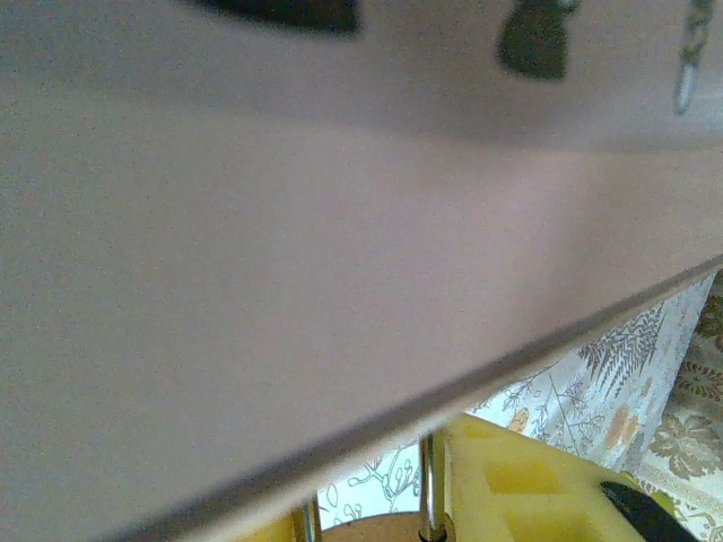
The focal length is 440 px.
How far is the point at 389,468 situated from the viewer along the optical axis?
0.17m

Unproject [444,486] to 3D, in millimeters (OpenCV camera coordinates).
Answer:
(13, 35, 72)

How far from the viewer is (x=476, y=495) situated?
2.40 inches

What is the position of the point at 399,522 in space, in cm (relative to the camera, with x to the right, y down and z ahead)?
(0.7, 4.8, 8.4)

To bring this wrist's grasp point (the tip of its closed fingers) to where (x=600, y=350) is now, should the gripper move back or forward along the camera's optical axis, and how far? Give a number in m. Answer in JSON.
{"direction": "forward", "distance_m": 0.188}

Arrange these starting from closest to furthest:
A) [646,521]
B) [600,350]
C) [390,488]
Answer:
[646,521] < [390,488] < [600,350]

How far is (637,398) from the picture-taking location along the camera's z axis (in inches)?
14.45

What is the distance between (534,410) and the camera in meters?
0.24

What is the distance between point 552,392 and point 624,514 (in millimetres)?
211

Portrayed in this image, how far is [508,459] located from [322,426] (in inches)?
1.27

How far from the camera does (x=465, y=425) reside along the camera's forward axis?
8.2 cm

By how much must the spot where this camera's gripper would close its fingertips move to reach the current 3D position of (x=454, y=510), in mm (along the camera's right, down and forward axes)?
(11, 1, -30)

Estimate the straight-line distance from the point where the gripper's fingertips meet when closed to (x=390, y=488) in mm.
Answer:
91

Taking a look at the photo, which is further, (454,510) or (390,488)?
(390,488)

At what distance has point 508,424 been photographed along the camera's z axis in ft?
0.73

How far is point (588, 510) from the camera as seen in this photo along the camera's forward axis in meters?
0.06

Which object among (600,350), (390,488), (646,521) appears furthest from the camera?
(600,350)

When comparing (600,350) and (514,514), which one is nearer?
(514,514)

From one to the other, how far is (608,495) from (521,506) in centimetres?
1.2

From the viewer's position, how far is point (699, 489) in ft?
1.46

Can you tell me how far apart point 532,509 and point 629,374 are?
33.5 cm

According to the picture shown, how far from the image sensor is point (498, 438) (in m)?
0.08

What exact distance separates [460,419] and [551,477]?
2.1 cm

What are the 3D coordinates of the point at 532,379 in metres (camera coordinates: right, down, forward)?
(0.087, 0.056, 0.228)

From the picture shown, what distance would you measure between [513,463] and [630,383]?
33.5 centimetres
